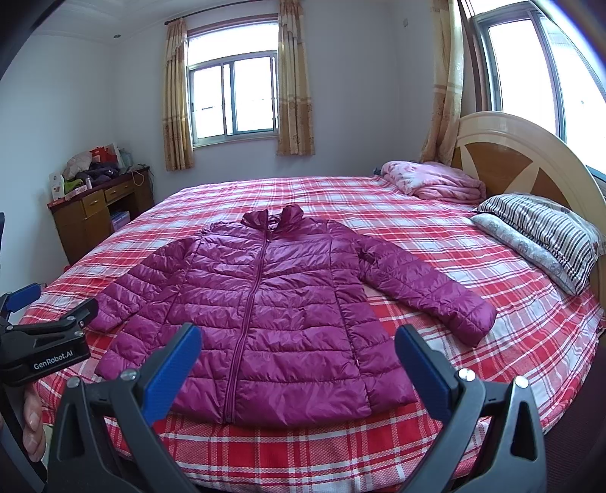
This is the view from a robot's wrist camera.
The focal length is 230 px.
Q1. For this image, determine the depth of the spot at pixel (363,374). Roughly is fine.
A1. Around 9in.

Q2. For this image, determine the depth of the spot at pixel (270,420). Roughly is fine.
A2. Around 8in.

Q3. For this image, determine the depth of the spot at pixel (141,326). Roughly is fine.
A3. Around 12in.

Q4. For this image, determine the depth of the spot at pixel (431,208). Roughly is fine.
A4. Around 33in.

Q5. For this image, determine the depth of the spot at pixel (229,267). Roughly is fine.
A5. Around 19in.

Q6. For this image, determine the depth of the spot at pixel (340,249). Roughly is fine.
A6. Around 20in.

